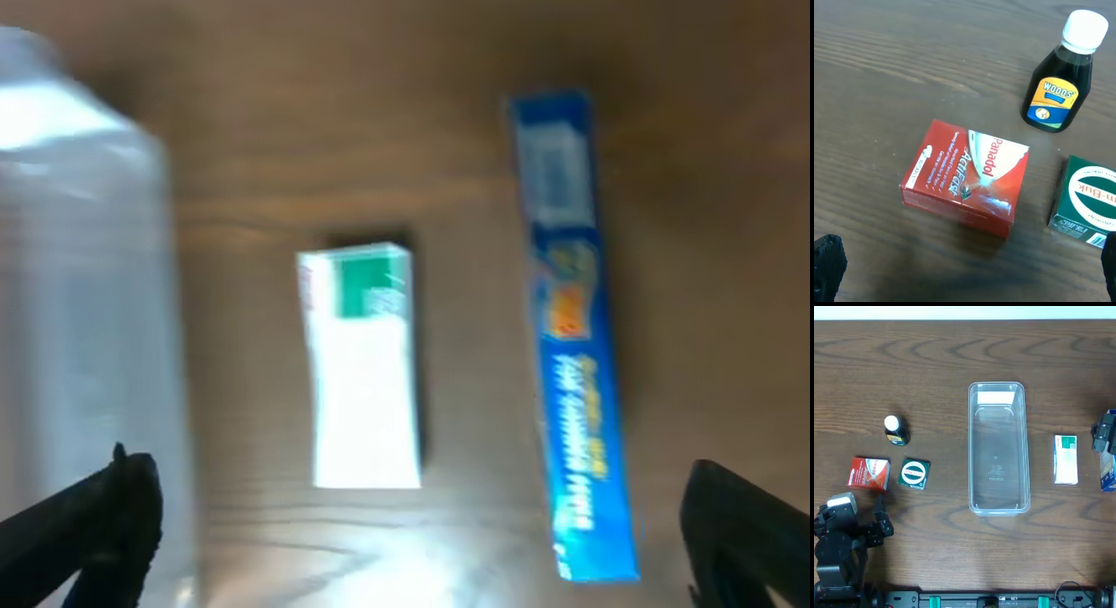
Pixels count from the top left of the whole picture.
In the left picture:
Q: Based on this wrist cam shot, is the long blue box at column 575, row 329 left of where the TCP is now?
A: No
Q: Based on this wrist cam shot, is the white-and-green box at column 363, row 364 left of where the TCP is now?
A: Yes
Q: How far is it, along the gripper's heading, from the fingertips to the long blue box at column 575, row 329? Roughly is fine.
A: Approx. 4 inches.
